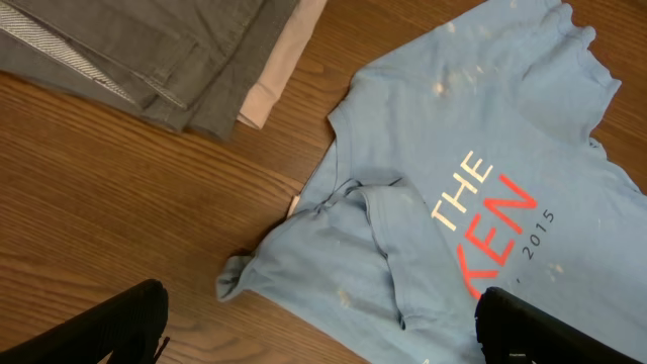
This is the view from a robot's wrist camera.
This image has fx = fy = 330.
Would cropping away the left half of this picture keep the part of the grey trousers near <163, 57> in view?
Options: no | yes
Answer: no
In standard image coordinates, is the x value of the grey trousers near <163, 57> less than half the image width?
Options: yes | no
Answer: yes
